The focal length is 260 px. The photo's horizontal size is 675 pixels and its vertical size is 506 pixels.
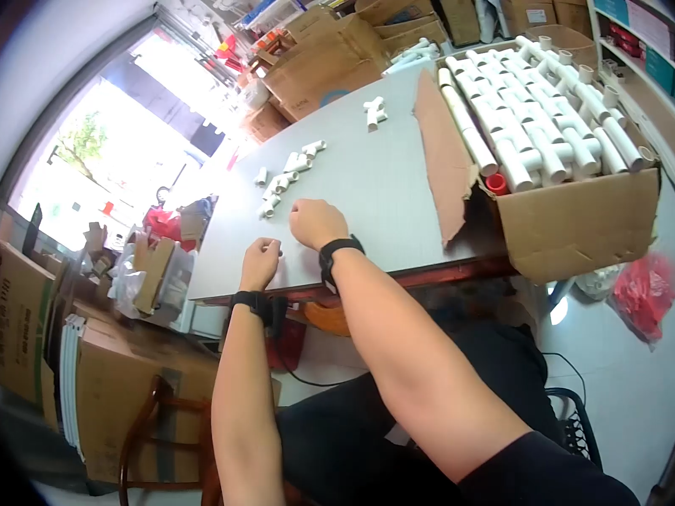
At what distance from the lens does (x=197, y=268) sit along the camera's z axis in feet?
2.963

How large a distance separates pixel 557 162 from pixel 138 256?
137.4cm

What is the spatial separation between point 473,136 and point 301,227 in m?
0.280

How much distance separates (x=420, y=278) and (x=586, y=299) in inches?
30.34

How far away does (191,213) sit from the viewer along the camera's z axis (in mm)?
1292

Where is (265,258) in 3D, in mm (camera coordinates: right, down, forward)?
(-119, 9, 422)

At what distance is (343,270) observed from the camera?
307mm

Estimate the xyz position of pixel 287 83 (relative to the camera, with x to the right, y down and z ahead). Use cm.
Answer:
(-32.3, -104.5, 133.5)

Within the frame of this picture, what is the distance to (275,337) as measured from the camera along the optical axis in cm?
40.6

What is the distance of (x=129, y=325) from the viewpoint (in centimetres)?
91.1

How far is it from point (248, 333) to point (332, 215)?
21.4 centimetres

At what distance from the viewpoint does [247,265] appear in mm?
413

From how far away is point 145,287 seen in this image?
83.1cm

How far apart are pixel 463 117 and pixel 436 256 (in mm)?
209

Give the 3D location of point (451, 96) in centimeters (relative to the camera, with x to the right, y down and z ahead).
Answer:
(17.7, -25.1, 32.9)

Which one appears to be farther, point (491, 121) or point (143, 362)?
point (143, 362)

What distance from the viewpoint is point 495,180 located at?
0.259 m

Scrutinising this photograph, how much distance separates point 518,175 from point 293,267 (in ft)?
1.410

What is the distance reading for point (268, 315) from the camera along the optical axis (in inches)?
15.38
